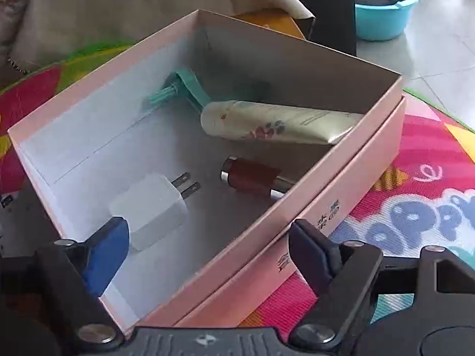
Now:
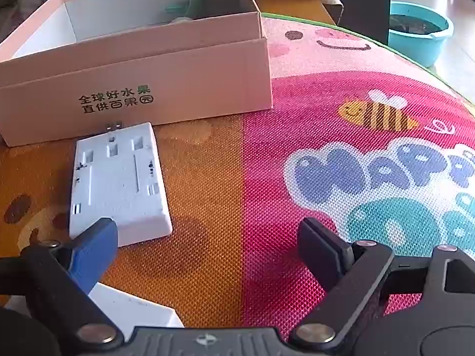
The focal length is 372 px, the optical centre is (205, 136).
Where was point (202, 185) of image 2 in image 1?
hidden
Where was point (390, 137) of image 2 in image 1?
[382, 198]
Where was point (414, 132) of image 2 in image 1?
[404, 187]
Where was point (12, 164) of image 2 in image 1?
hidden
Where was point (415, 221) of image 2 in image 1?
hidden
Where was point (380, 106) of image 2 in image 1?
hidden
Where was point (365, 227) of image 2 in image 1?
hidden
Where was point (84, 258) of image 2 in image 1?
on the gripper
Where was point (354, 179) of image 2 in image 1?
hidden
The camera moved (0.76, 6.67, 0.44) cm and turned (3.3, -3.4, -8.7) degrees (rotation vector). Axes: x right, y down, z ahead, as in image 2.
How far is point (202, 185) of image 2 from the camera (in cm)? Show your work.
Same point in image 1: hidden, so can't triangulate
Estimated depth ≈ 19.6 cm
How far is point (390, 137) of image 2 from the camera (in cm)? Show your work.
Same point in image 1: (382, 198)
Lens distortion: too large to triangulate
Estimated depth ≈ 19.8 cm
